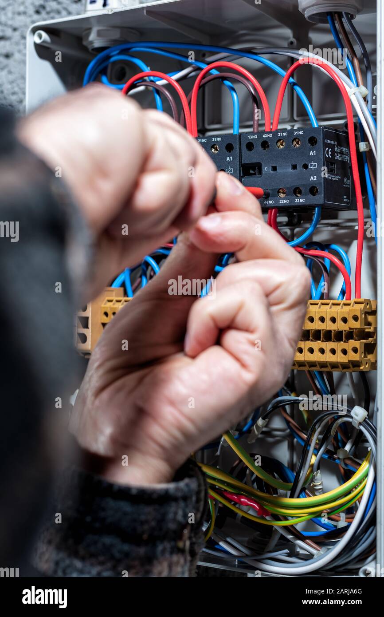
The red wire located at (351, 148) is at a depth of 43.0 cm.
The blue wire located at (213, 50) appears at a camera distance of 45.9 cm.
